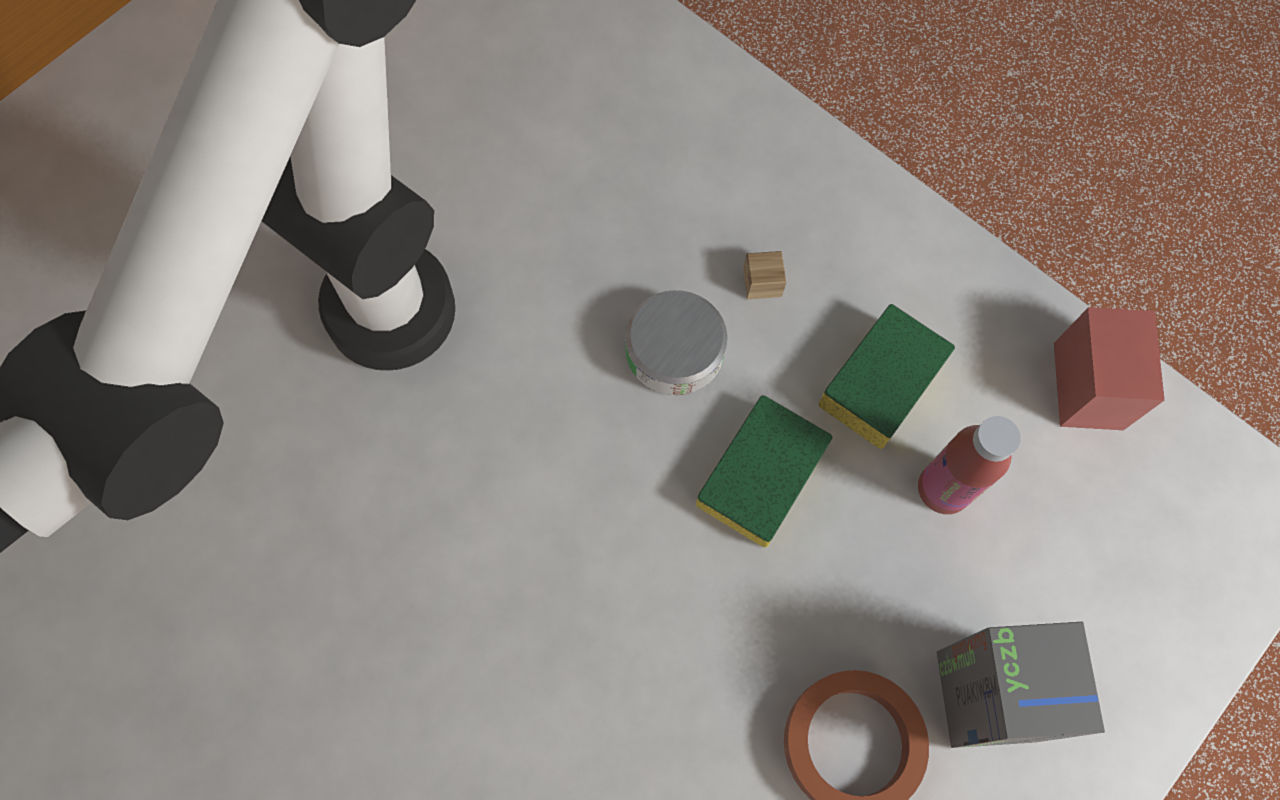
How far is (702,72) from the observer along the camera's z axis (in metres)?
1.06

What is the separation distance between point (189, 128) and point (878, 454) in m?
0.59

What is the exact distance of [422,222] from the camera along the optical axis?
811mm

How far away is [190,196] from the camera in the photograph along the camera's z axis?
59.9 centimetres

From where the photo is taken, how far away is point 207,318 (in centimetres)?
63.4

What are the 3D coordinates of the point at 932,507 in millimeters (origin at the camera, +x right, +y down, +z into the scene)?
(239, 88, 918)

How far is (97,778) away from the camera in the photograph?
840mm

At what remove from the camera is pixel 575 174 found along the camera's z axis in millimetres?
1023

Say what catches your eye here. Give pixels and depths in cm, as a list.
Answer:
- bottle (969, 465): 82.3 cm
- block (1108, 369): 88.7 cm

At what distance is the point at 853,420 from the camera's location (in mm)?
926

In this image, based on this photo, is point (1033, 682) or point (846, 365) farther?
point (846, 365)

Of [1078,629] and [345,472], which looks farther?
[345,472]

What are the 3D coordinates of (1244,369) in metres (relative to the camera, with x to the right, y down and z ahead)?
(1.008, -0.051, 1.873)

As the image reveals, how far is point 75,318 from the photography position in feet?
2.10

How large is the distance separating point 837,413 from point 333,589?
17.04 inches

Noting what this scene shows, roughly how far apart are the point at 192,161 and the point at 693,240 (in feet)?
1.63

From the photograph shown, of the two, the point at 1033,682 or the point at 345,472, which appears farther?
the point at 345,472

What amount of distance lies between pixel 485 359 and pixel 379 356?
0.09 m
